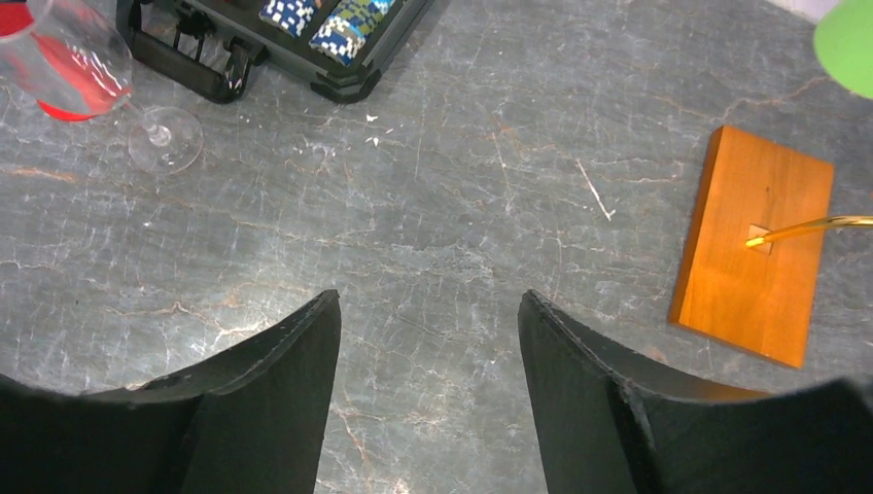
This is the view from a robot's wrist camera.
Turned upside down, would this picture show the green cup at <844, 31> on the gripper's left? yes
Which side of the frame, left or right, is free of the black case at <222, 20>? right
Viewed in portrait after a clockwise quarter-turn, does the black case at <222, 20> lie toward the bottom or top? top
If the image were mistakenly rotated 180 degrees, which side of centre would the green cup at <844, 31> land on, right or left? left
